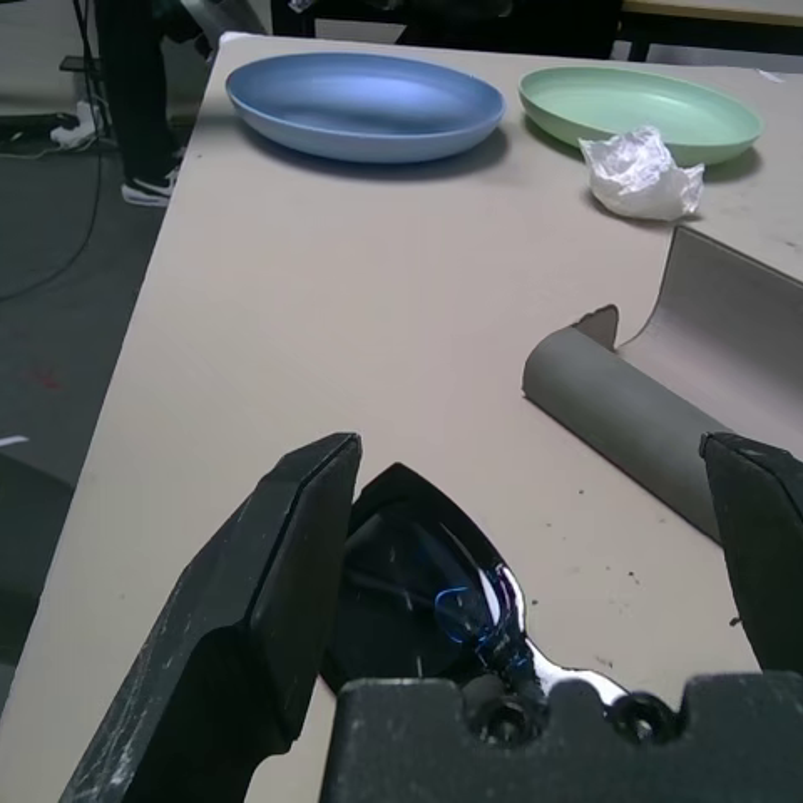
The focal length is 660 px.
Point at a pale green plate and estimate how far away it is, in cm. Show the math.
Position in the image: (574, 101)
Opposite edges: (521, 92), (757, 136)
Span in pixels = sqrt((757 - 521)**2 + (136 - 92)**2) = 240 px
Actual span ~ 18.9 cm
Distance from the camera = focal length * actual span / span in pixels = 660 * 18.9 / 240 = 52.0 cm
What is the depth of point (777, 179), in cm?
49.7
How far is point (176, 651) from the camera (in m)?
0.073
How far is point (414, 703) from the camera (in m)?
0.061
